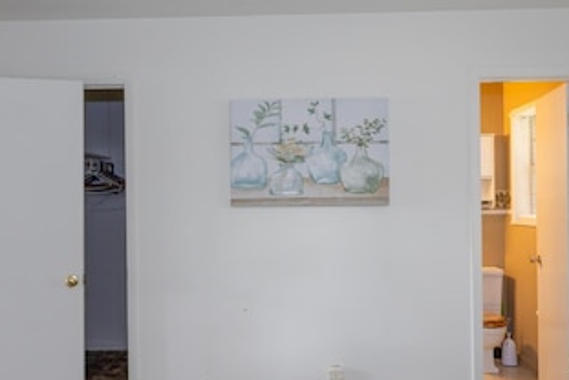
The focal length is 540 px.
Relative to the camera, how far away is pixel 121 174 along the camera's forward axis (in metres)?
5.09

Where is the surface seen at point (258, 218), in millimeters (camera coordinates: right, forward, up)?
(-148, 3123, -167)

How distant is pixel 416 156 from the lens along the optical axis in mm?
3093

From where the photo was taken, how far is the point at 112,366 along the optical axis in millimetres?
4440

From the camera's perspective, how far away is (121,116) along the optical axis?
5032 mm

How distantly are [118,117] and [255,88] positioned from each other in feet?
7.71

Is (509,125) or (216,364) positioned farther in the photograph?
(509,125)

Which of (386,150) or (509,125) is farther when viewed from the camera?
(509,125)

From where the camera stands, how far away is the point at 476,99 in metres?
3.08

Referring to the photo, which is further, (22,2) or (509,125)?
(509,125)

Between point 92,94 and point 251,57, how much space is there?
2.03 meters

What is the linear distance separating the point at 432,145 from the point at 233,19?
136 centimetres

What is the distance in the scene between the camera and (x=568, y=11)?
3.07 metres

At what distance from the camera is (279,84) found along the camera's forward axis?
3134 mm

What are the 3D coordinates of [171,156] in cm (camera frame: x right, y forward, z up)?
(-66, 315, 19)

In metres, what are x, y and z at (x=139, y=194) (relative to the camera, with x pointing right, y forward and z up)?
(-0.84, 3.15, -0.03)

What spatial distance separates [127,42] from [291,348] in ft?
6.63

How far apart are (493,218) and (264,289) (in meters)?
2.54

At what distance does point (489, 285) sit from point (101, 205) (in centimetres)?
353

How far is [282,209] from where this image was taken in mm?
3116

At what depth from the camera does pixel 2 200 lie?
2.88 m
